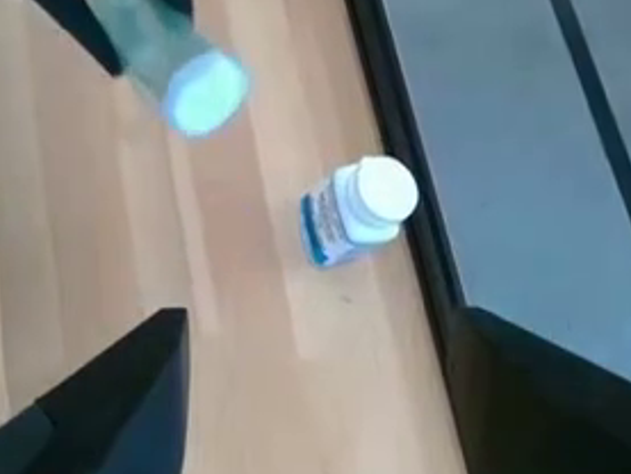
Can you estimate how wide the white bottle seen at (361, 206) actually is? Reply in plain English. The real-world width of the white bottle seen at (361, 206) is close to 5.0 cm.
How far does the small teal bottle seen at (192, 80) lie from the point of view of this shot? Reply in plain English. The range from the camera to the small teal bottle seen at (192, 80) is 21.6 cm.
What's the 3D distance the white bottle seen at (361, 206) to the small teal bottle seen at (192, 80)? Reply in plain English. Going straight from the white bottle seen at (361, 206) to the small teal bottle seen at (192, 80) covers 22.6 cm.
